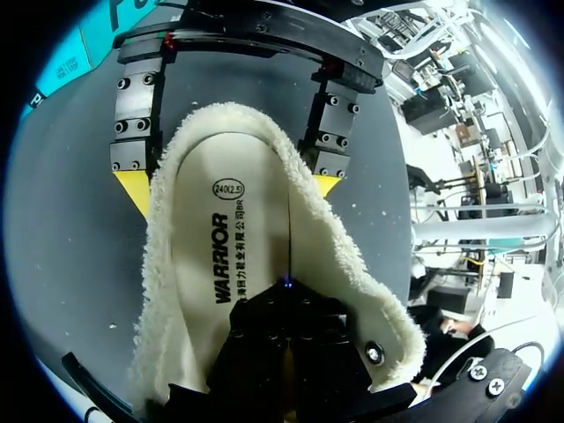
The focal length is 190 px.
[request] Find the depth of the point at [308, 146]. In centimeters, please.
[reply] Looks like 9.2 cm.
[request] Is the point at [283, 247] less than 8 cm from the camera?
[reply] no
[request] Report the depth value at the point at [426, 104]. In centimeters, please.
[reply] About 120.1 cm from the camera.
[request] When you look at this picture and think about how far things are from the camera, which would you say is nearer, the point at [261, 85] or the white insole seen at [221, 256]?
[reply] The white insole seen at [221, 256], it seems.
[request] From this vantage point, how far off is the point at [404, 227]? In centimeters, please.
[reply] The depth is 20.6 cm.
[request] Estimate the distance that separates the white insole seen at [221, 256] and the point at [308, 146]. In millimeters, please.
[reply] It comes to 74 mm.
